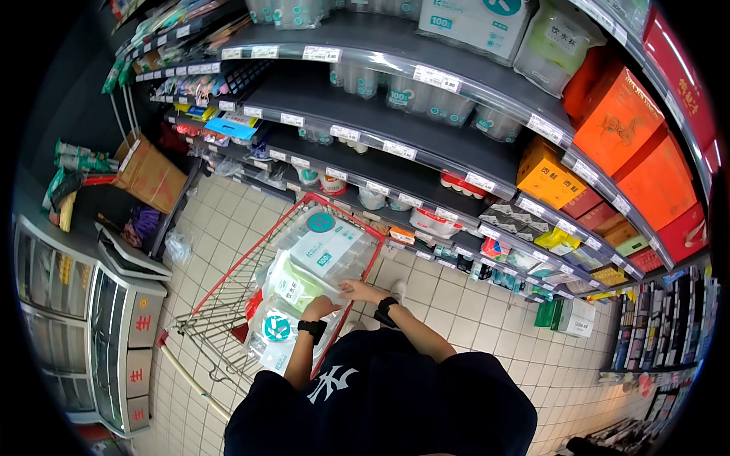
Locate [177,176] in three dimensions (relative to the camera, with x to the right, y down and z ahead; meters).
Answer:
(-1.668, -0.416, 1.487)

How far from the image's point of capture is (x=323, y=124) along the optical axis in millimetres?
686

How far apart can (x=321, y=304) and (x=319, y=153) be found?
66.3 centimetres

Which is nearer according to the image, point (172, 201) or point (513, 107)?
point (513, 107)

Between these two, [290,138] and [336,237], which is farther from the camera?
[290,138]

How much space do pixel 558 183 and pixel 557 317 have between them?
139.9 cm

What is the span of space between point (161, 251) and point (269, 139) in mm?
1642

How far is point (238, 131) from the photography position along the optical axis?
2.764ft

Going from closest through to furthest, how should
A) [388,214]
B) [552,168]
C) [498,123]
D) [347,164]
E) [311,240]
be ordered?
[552,168] < [498,123] < [311,240] < [347,164] < [388,214]

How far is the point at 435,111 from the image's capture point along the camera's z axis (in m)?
0.640

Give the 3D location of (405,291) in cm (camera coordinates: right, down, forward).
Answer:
(23.5, 44.4, 149.7)

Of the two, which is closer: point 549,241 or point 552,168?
point 552,168

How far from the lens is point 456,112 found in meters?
0.621

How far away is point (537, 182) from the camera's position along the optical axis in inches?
20.91

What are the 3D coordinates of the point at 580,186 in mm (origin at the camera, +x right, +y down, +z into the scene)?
(598, -107, 457)

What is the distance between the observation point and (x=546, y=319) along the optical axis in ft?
4.343

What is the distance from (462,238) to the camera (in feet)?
3.687

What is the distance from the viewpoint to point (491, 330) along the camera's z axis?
57.30 inches

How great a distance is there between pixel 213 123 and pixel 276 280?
0.825 meters

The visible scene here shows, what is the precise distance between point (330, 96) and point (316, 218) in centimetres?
45.2

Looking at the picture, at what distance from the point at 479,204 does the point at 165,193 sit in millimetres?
2072

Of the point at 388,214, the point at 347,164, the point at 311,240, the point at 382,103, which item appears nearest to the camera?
the point at 382,103

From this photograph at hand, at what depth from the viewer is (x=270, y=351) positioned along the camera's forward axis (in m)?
0.638
